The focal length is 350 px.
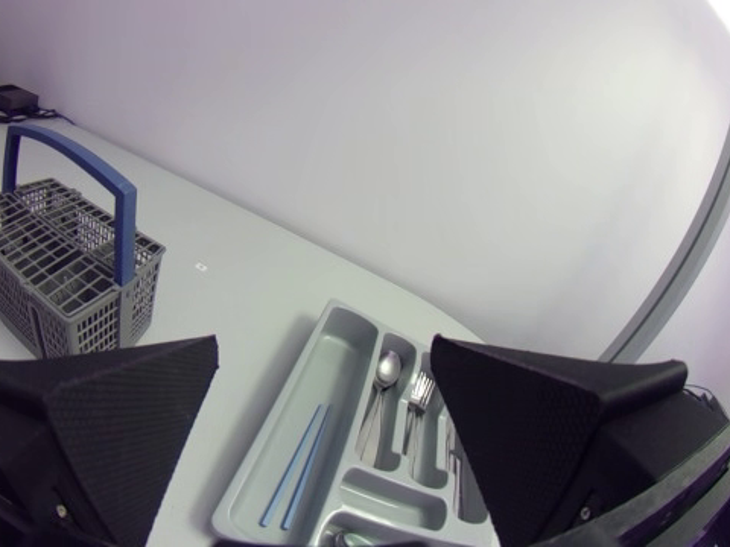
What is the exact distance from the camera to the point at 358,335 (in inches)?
20.08

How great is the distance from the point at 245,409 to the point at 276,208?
50.3 centimetres

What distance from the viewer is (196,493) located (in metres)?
0.241

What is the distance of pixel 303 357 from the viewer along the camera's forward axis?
15.14 inches

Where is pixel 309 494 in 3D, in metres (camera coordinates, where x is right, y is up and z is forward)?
(-0.049, -0.223, 0.292)

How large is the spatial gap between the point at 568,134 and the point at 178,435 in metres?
0.794

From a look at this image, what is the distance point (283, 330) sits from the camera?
486 mm

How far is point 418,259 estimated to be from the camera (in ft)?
2.515

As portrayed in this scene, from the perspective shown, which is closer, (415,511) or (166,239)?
(415,511)

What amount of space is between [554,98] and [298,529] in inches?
32.19

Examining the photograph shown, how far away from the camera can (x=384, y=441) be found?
38.9 centimetres

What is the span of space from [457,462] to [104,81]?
114.3cm

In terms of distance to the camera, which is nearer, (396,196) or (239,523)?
(239,523)

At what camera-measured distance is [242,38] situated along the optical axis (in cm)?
57.9

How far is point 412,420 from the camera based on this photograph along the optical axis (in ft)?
1.470

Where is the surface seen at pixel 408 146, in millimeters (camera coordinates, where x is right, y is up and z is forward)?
(91, 254, 662)

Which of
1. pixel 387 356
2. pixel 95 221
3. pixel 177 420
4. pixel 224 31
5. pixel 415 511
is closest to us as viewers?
pixel 177 420

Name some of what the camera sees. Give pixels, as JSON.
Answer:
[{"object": "organizer", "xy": [292, 398]}]
